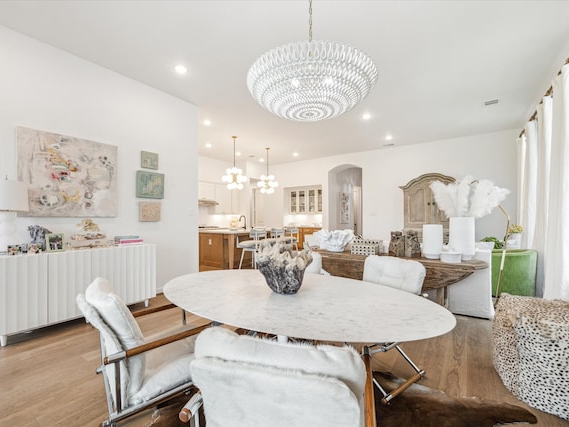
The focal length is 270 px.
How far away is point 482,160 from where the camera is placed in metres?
6.14

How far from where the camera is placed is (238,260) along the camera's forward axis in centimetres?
587

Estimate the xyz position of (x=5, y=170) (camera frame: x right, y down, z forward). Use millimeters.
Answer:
(-2706, -417, 2565)

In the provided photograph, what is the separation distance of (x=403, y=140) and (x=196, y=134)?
4.75 m

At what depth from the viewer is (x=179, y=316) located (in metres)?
3.12

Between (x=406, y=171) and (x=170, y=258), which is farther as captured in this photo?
(x=406, y=171)

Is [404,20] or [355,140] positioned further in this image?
[355,140]

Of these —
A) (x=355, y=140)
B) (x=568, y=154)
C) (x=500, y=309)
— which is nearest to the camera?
(x=500, y=309)

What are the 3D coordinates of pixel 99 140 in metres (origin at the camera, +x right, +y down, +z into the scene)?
(-2.25, -0.89, 3.25)

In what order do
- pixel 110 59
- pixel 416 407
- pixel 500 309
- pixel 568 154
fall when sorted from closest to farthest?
pixel 416 407, pixel 500 309, pixel 568 154, pixel 110 59

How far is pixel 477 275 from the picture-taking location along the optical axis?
307 centimetres

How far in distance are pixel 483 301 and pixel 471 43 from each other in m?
2.77

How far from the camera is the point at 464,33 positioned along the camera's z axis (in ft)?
9.06

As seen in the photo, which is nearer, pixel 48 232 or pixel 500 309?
pixel 500 309

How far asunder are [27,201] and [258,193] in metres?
7.14

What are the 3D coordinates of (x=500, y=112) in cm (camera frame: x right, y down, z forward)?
(374, -175, 488)

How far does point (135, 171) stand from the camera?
11.9 ft

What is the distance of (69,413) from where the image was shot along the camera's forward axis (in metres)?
1.55

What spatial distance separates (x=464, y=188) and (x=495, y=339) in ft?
4.50

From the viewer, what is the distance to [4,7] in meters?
2.32

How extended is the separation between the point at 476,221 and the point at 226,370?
274 inches

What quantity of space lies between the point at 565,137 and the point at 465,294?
1.78 m

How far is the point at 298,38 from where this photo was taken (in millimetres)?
2779
